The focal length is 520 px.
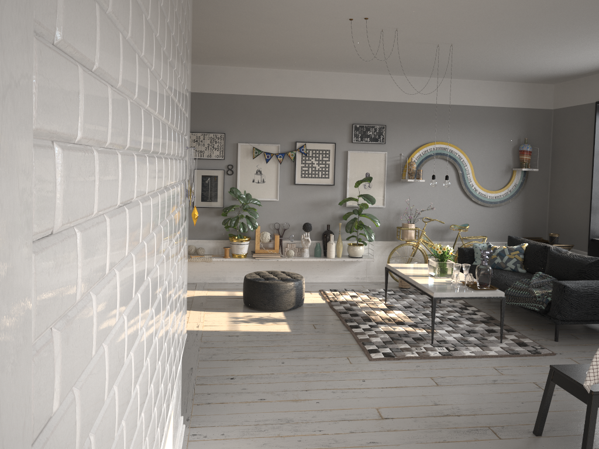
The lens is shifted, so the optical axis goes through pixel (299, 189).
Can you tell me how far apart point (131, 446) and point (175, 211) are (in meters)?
1.20

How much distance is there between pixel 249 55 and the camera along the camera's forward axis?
21.0 ft

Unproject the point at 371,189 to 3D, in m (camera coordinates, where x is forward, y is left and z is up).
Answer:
(7.47, -1.04, -0.01)

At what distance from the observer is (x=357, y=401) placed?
12.0 ft

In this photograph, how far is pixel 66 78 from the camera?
2.24 feet

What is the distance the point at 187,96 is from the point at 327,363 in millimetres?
2624

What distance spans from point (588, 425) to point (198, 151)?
549 centimetres

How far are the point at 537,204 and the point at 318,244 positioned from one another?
3455mm

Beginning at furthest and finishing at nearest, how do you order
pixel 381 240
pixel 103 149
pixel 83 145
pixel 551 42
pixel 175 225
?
pixel 381 240, pixel 551 42, pixel 175 225, pixel 103 149, pixel 83 145

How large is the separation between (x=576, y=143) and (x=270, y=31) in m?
4.79

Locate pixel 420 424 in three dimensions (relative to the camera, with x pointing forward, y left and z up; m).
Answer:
(3.36, -0.79, -1.53)

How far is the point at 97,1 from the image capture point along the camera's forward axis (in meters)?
0.87

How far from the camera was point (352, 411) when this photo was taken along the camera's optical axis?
352 centimetres

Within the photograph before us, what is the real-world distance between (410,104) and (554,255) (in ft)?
9.35

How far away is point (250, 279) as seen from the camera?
19.6ft

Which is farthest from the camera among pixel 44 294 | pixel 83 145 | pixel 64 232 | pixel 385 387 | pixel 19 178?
pixel 385 387

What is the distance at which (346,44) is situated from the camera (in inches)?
222

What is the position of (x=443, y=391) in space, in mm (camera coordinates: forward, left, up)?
(3872, -1079, -1519)

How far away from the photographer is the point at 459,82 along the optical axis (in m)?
7.61

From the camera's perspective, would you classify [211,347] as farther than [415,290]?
No

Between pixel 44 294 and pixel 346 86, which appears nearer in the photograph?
pixel 44 294

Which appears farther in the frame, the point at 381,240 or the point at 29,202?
the point at 381,240

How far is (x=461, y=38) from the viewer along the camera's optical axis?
5.28 m
